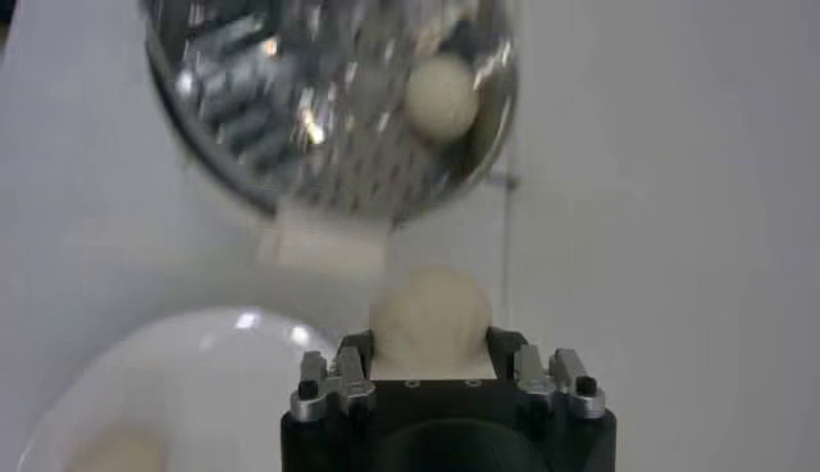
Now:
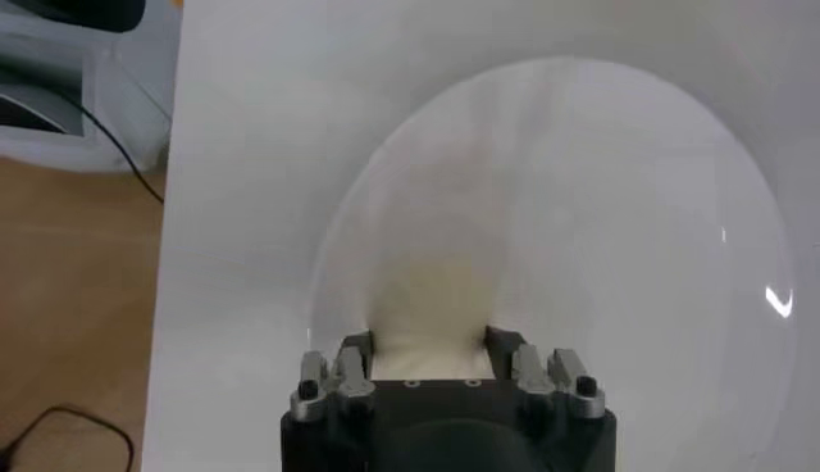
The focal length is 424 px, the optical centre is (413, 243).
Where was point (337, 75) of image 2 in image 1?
[62, 317]
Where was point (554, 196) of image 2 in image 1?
[215, 378]
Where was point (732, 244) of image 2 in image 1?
hidden
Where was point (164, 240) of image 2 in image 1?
out of view
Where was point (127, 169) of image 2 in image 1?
out of view
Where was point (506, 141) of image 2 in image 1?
[179, 350]
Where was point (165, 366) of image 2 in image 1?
out of view
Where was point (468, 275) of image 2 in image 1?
[150, 435]
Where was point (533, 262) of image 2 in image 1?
[201, 420]
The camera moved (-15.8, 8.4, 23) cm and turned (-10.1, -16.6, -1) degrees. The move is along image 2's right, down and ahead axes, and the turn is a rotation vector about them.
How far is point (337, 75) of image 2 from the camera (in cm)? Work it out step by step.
Match in image 1: (62, 317)
Lens distortion: small
Corrected for the turn = (62, 317) rotated by (10.1, 16.6, 1) degrees = (235, 231)
Shift in y = 231 - 75 = 156 px
Pixels from centre = 231 - 243 = -12 px
Depth = (focal length * move down - pixels from centre * move ahead) / shift = (424 * 8.4 - (-12) * 23) / 156 = (3561.6 - (-276)) / 156 = 3837.6 / 156 = 24.6 cm
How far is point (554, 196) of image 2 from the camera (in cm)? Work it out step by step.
Match in image 1: (215, 378)
Lens distortion: small
Corrected for the turn = (215, 378) rotated by (10.1, 16.6, 1) degrees = (353, 289)
Shift in x = 353 - 554 = -201 px
Pixels from centre = 353 - 413 = -60 px
Depth = (focal length * move right - pixels from centre * move ahead) / shift = (424 * (-15.8) - (-60) * 23) / (-201) = (-6699.2 - (-1380)) / (-201) = -5319.2 / (-201) = 26.5 cm
